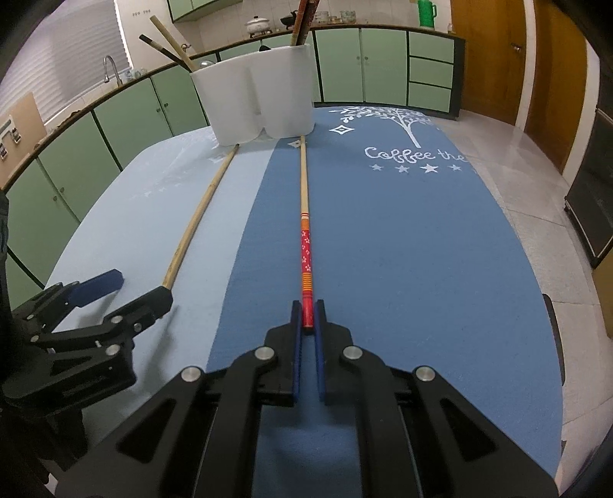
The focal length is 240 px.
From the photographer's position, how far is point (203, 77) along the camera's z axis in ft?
0.687

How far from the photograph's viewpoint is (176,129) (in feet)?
4.579

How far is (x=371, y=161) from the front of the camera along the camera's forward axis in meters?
0.222

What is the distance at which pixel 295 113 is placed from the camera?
0.256 m

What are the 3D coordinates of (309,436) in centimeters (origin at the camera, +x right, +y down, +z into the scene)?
(0.1, 9.0, 8.7)

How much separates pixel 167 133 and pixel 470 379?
74.57 inches

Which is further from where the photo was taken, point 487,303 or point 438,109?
point 438,109

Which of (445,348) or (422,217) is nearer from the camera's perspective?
(445,348)

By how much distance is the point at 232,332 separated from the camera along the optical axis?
0.421ft

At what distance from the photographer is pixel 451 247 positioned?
0.144 m

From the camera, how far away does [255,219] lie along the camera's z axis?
0.187 metres

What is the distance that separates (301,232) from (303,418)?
0.120 metres

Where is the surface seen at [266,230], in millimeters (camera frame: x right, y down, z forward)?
(-31, -15, 177)

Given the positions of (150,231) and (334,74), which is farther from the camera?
(334,74)

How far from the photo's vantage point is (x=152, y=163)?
32.7cm

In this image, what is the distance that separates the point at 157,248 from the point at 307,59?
0.259m

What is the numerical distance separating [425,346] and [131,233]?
286mm

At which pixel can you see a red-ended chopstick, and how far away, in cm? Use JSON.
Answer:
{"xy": [305, 245], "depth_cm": 15.9}
